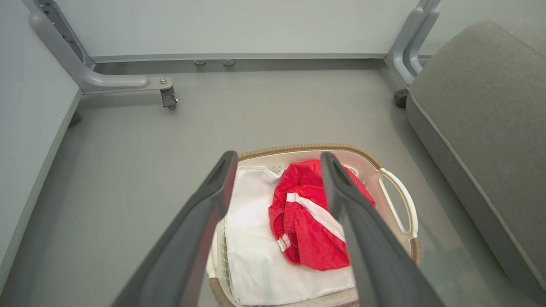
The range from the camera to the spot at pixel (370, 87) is 29 in.
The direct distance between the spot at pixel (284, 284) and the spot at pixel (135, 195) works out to 14 in.
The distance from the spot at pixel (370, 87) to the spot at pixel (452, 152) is 14 in.
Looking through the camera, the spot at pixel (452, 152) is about 18 in away.
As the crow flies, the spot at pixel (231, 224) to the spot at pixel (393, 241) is 13 in.
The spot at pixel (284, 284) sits 13 in from the camera.
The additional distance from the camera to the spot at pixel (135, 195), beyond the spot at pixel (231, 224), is 3 in.
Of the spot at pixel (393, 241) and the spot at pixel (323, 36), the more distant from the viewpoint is the spot at pixel (323, 36).
